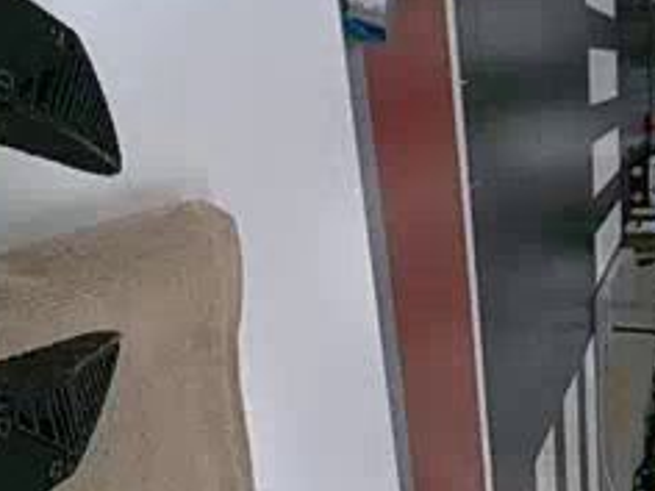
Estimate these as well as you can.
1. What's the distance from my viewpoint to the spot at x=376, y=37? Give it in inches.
The spot at x=376, y=37 sits about 80.0 in away.
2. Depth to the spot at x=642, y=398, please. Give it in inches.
Approximately 393.7 in.
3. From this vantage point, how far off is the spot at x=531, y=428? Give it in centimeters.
Roughly 426.1 cm from the viewpoint.
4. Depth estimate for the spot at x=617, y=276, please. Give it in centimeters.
About 736.2 cm.
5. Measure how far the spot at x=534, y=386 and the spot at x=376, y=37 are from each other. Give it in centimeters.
Estimated: 315.8 cm.
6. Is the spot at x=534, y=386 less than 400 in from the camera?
yes
